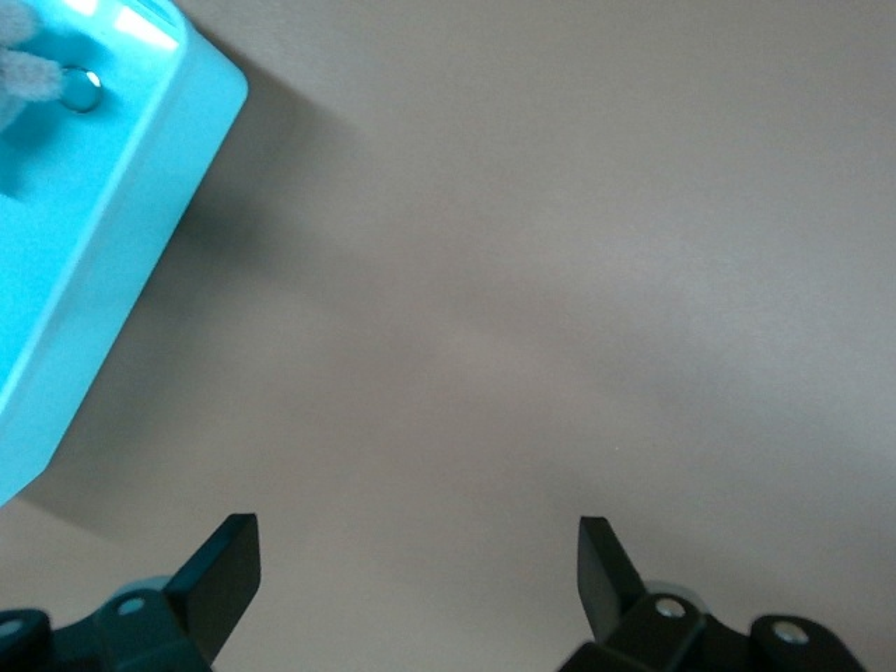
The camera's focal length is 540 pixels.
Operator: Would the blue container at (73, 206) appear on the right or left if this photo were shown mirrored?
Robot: Right
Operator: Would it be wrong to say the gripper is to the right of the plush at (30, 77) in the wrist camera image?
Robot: No
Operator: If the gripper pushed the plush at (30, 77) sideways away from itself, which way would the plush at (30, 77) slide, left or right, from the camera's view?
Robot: Left
